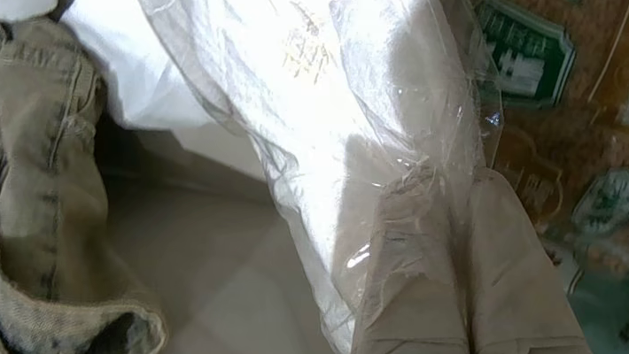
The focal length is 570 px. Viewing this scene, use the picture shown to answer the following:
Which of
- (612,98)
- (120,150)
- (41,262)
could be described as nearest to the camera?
(612,98)

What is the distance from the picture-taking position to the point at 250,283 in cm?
30.6

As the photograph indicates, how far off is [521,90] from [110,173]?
30.3cm

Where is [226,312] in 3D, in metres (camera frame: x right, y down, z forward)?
(-0.043, 0.068, 0.293)

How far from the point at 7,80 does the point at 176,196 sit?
4.19 inches

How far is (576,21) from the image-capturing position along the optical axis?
6.32 inches

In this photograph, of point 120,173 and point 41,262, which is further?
point 120,173

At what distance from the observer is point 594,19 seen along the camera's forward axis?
0.16 m

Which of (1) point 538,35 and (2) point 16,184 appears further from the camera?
(2) point 16,184

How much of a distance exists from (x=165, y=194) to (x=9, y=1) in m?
0.13

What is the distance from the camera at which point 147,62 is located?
0.34 m

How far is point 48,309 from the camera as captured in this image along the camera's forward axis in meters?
0.25

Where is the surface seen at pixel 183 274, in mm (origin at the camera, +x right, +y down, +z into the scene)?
(-69, 53, 319)

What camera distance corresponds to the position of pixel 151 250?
0.34 m

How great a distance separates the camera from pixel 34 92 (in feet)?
1.08

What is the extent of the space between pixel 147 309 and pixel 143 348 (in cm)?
2.1

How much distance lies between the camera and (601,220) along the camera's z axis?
0.17 m

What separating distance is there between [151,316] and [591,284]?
186mm

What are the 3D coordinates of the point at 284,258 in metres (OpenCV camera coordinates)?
(-0.015, 0.045, 0.315)

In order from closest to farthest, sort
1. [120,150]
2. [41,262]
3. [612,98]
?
[612,98], [41,262], [120,150]

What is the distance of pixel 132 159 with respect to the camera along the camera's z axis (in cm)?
39.6

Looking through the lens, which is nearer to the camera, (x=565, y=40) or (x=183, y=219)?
(x=565, y=40)
